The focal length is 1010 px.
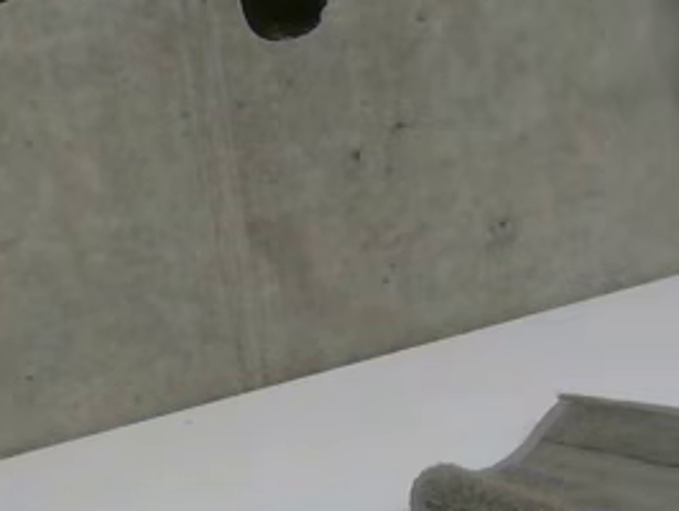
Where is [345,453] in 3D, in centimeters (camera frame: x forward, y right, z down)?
(61.1, 0.3, 12.1)

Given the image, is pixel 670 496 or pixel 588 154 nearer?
pixel 670 496

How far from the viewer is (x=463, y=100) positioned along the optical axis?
0.75 meters

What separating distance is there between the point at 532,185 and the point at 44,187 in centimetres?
37.0

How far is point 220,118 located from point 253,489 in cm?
25.1

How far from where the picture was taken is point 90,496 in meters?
0.59

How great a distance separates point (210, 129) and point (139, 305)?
0.13 meters

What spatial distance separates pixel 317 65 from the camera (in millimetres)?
699

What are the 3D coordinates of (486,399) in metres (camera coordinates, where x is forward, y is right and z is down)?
(0.661, 0.095, 0.094)

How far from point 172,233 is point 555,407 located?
0.902 ft

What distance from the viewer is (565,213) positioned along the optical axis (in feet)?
2.64

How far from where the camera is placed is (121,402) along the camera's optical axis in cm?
68.8

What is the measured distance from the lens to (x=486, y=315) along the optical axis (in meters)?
0.79

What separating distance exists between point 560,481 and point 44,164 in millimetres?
369

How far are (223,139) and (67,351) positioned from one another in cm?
17.8

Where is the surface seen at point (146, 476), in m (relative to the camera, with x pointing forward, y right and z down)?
(0.611, -0.119, 0.137)

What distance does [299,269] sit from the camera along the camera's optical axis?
2.371 ft

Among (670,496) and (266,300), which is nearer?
(670,496)

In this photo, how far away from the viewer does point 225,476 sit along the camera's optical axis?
0.60m

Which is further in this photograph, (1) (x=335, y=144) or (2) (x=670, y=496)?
(1) (x=335, y=144)

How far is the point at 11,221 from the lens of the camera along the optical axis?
63.6 cm
